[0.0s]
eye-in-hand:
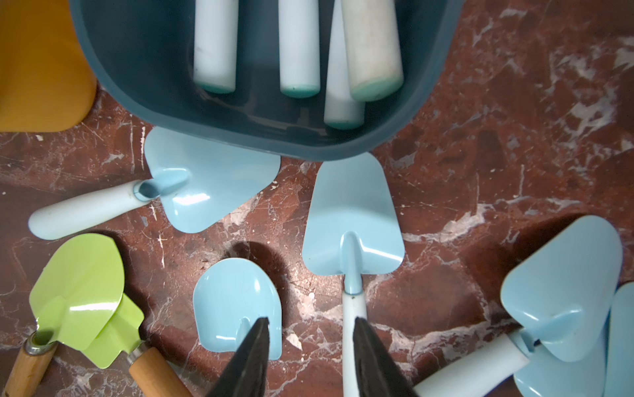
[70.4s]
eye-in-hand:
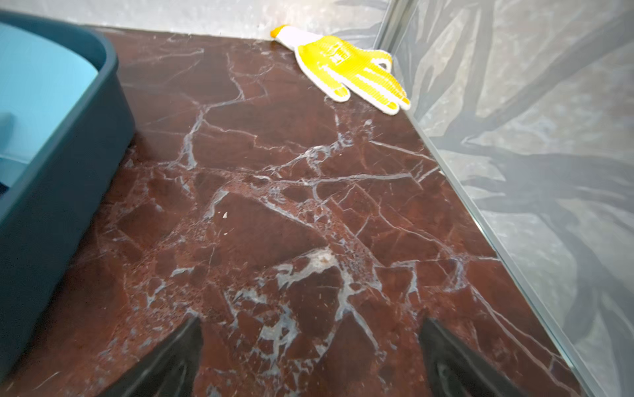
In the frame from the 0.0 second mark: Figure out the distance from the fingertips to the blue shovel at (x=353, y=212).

0.082 m

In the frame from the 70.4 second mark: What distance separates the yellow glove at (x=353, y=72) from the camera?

0.327 m

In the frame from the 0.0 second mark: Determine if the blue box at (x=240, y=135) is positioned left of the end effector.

Yes

